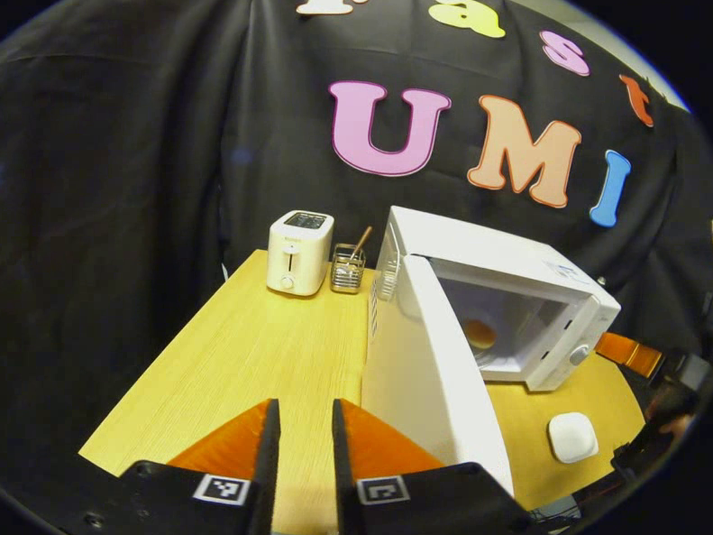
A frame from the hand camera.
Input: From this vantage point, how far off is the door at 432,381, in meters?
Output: 0.161 meters
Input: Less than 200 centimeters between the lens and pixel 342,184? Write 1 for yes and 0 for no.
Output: 1
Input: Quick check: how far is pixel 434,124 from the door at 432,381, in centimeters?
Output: 70.3 centimeters
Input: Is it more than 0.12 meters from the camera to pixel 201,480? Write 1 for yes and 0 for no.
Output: 0
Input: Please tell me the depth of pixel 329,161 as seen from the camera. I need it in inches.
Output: 28.7 inches
